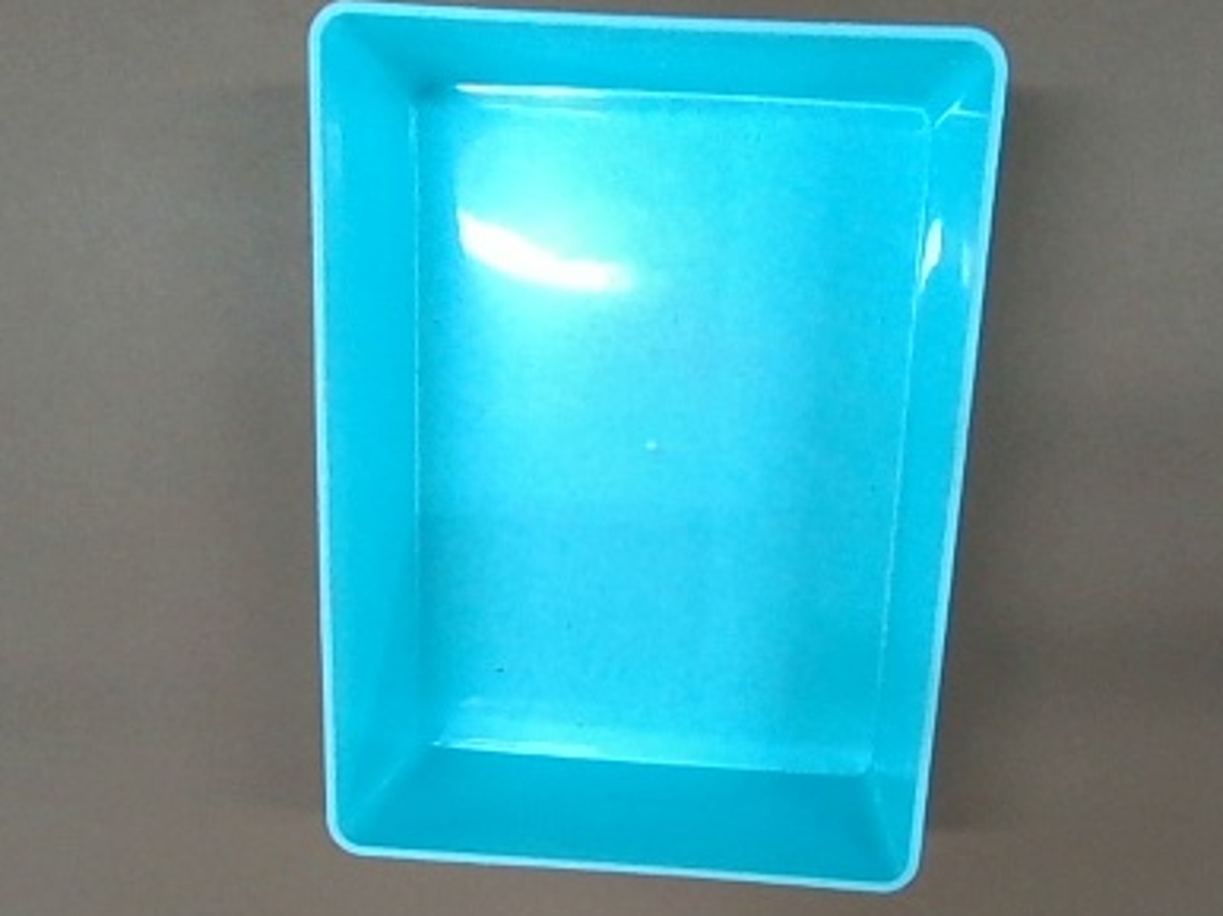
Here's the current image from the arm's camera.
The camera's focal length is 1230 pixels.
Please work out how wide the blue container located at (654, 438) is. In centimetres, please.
24.5 centimetres.
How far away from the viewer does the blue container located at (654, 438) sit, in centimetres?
55.4 centimetres.
